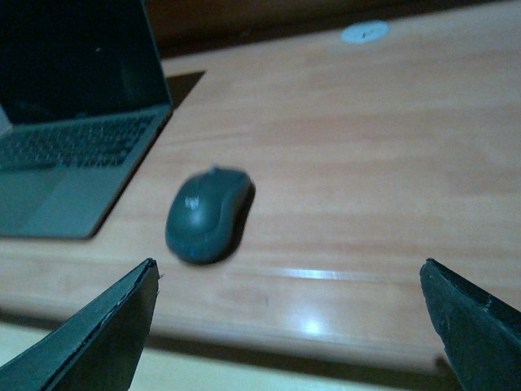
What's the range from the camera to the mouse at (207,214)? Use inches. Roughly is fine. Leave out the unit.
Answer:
9
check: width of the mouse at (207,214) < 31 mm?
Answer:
No.
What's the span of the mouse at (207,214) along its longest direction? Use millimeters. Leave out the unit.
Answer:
84
